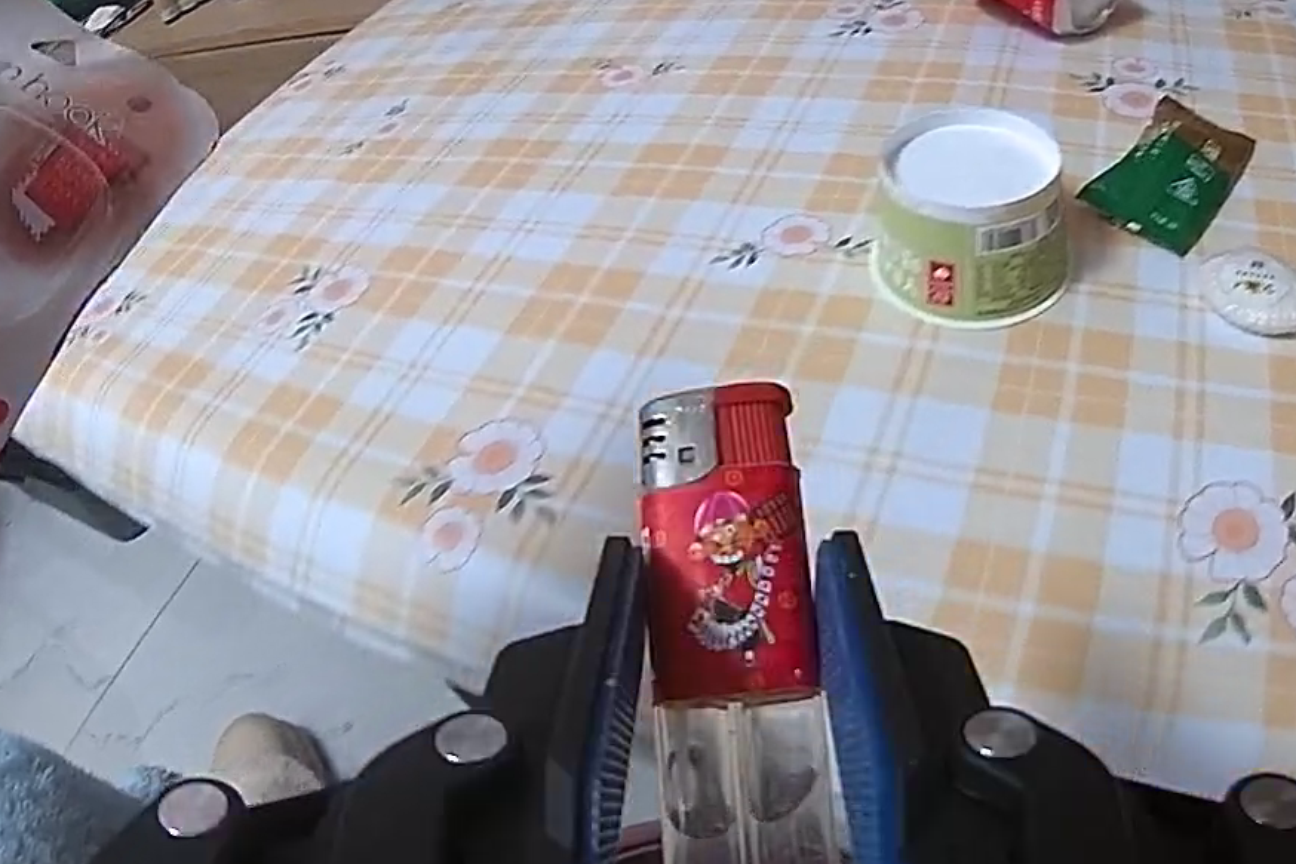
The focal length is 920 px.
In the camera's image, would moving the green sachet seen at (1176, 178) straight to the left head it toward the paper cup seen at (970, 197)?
yes
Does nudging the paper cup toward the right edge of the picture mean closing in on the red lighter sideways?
no
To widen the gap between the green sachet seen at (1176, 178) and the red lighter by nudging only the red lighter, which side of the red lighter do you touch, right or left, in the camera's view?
right
